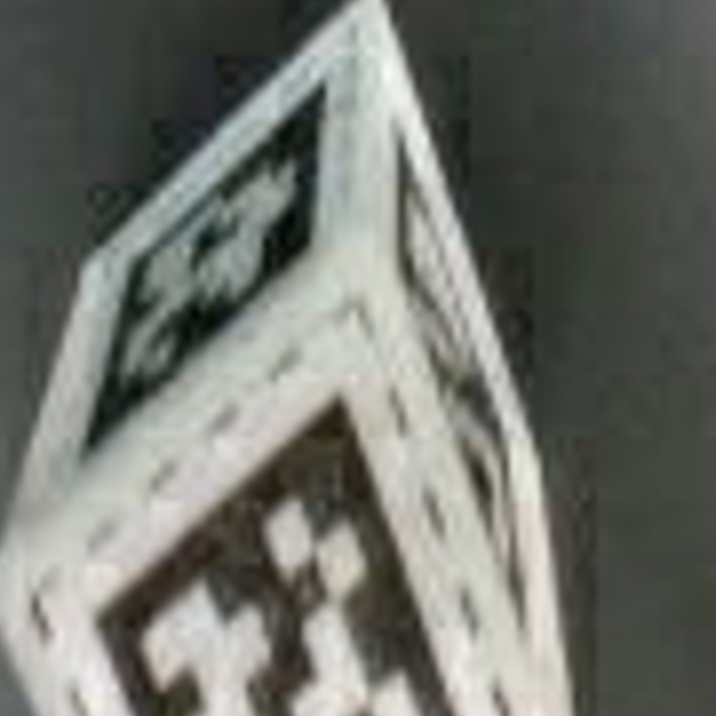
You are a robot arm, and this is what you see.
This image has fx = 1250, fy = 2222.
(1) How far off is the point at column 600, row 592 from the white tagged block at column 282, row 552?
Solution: about 4.5 centimetres
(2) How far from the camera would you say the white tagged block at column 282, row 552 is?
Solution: about 8.5 centimetres
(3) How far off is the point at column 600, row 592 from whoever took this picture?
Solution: about 12.0 centimetres
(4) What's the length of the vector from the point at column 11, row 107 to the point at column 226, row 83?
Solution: about 1.9 centimetres
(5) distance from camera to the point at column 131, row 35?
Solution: about 10.8 centimetres
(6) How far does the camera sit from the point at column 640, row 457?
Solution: about 11.7 centimetres
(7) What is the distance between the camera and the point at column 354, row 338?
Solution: about 8.1 centimetres
